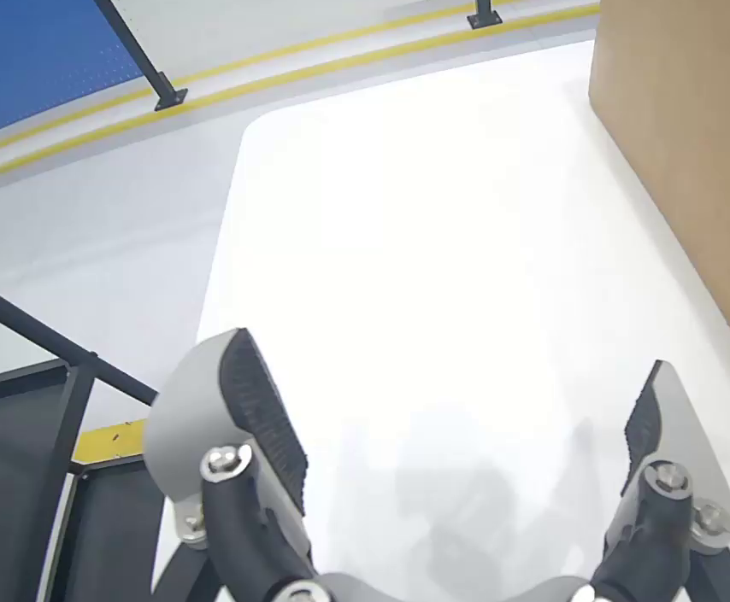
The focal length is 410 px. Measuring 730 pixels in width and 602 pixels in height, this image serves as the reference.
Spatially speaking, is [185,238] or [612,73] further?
[185,238]

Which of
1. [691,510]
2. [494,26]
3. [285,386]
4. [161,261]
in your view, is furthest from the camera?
[494,26]

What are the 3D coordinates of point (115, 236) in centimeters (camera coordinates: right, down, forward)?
(-84.5, -21.4, 157.4)

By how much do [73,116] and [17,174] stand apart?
1.172 feet

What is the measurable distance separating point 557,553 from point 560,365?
0.087 meters

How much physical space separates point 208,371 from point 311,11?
2214 millimetres

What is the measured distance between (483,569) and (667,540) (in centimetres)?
10.8

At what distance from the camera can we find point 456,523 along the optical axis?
16.0cm

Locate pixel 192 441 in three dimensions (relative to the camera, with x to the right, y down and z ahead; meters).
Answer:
(-0.036, 0.029, 0.089)

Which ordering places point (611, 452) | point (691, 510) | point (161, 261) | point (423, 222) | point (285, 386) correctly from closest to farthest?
point (691, 510)
point (611, 452)
point (285, 386)
point (423, 222)
point (161, 261)

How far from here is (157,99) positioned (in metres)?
2.063

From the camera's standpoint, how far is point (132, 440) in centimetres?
96.4

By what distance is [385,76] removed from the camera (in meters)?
1.784

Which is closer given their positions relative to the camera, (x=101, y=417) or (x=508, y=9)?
(x=101, y=417)

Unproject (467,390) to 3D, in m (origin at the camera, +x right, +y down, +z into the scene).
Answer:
(0.051, 0.045, 0.198)

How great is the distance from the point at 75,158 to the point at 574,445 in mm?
2395

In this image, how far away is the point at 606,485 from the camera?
14.8 centimetres

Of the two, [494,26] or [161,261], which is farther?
[494,26]

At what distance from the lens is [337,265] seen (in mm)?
284

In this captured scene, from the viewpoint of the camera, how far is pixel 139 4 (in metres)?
1.859

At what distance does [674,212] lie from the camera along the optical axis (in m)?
0.215

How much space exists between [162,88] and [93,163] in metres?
0.448

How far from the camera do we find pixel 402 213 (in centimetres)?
29.8
